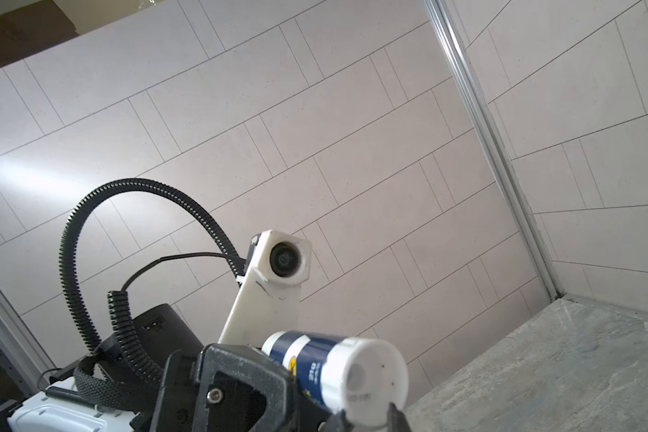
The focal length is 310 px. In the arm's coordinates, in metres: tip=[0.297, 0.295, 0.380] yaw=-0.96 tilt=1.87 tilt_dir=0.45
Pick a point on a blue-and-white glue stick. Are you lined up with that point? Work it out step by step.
Blue-and-white glue stick: pixel (323, 366)
Spot straight below the gripper: below the image
Error right in the image ≈ -0.007 m
Error up in the image ≈ 0.017 m
Image right, in the arm's axes = (cos(yaw), sin(yaw)) = (cos(-0.96), sin(-0.96)) = (0.574, -0.819)
Image up, in the arm's axes = (-sin(yaw), cos(yaw)) = (0.819, 0.574)
Move = error right × image right + error up × image up = -0.007 × (0.574, -0.819) + 0.017 × (0.819, 0.574) = (0.010, 0.015) m
New position = tip + move = (0.297, 0.295) + (0.010, 0.015) = (0.307, 0.310) m
Length of the move = √(0.010² + 0.015²) = 0.018 m
Lined up (within 0.02 m)? 0.018 < 0.02, so yes
